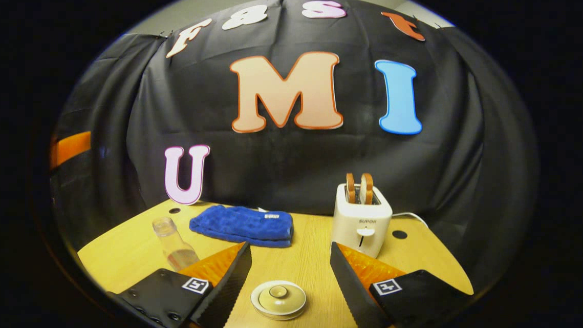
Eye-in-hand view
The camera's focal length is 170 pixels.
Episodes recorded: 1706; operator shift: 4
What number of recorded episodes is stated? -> The stated number of recorded episodes is 1706.
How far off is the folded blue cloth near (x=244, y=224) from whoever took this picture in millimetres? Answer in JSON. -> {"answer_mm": 465}
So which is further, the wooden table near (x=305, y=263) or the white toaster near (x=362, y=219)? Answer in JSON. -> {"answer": "wooden table"}
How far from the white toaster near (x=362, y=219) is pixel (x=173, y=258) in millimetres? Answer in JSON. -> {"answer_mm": 349}
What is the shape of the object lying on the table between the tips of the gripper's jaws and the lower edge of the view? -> The object is round.
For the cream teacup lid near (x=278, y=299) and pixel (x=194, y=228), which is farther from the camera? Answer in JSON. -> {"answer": "pixel (x=194, y=228)"}
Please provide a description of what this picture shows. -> The picture shows a gripper's two jaws above a wooden table holding a white appliance with bread-like slices, a blue cloth, a clear bottle and a round lid-like object, in front of a black curtain decorated with large letters.
